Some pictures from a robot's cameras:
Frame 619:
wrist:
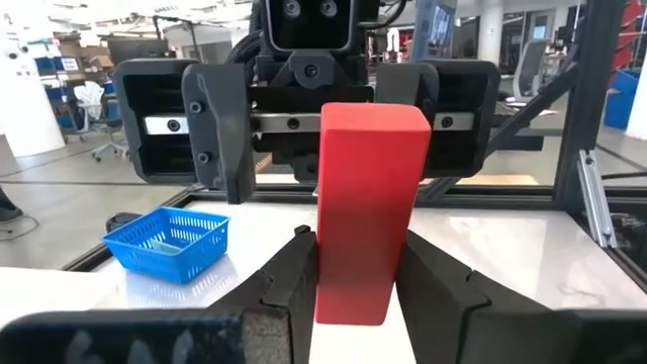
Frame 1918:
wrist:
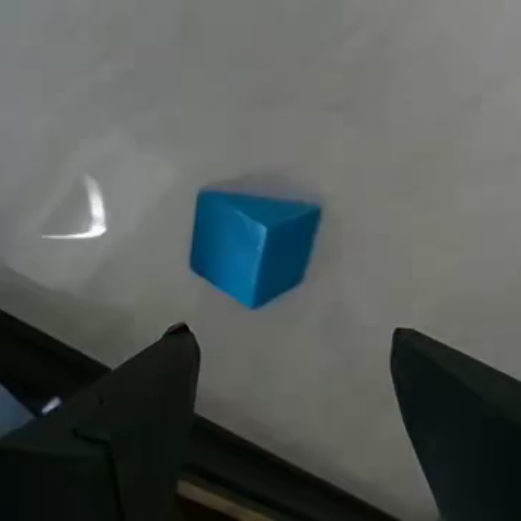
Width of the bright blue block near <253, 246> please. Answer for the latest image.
The estimated width of the bright blue block near <253, 246> is 4.2 cm.
